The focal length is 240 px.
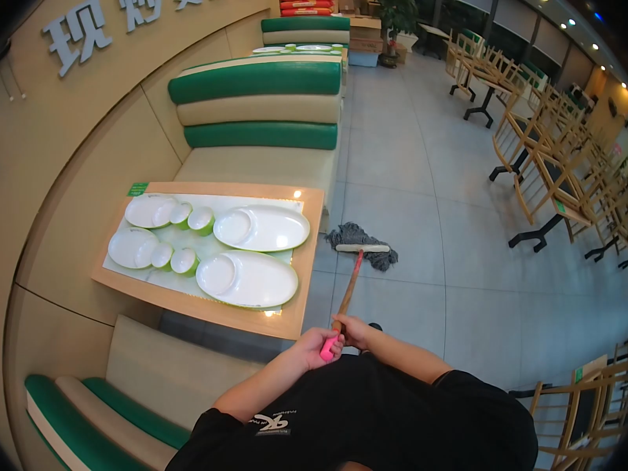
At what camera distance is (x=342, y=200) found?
5.787 feet

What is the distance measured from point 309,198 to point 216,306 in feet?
1.74

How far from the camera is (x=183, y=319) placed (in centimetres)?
122.9

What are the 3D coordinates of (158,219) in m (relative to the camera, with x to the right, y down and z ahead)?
(-0.661, -0.074, 0.867)

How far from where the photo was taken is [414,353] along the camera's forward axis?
1.305 feet

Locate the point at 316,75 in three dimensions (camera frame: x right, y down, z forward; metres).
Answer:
(0.013, -0.812, 1.024)

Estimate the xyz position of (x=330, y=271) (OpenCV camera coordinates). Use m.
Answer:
(0.102, 0.227, 1.521)

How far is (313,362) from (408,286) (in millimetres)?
1194

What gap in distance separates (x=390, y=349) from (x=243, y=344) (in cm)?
110.9

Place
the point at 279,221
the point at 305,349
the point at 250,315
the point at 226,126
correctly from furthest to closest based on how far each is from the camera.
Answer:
the point at 226,126 → the point at 279,221 → the point at 250,315 → the point at 305,349

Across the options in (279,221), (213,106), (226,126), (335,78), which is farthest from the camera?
(226,126)

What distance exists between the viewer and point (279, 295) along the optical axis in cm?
73.9

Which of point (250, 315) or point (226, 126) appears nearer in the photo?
point (250, 315)

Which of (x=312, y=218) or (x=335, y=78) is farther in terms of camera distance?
(x=335, y=78)

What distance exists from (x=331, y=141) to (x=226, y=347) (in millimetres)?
1421

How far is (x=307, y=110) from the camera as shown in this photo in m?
1.18

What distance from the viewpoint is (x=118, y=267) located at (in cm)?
77.0

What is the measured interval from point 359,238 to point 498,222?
4.210 ft

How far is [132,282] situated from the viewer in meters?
0.76

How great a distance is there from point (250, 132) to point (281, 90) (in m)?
0.36

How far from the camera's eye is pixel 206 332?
4.102ft

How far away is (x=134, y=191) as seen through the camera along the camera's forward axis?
100.4 cm

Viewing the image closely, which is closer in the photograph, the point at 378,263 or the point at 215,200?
the point at 215,200
